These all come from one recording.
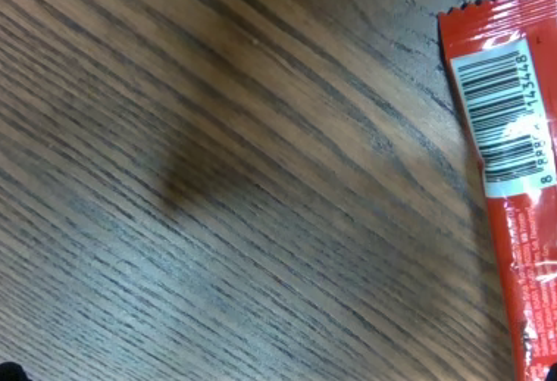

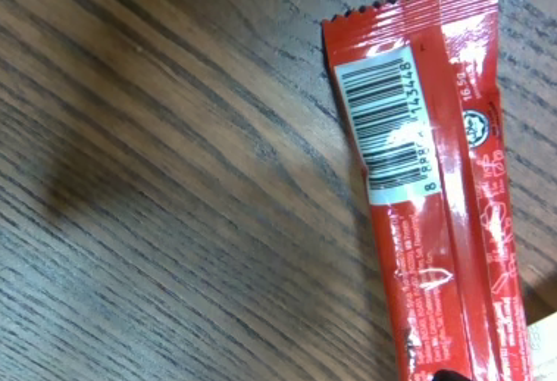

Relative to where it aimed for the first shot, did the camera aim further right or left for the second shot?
Right
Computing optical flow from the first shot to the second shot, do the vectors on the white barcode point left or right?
Left
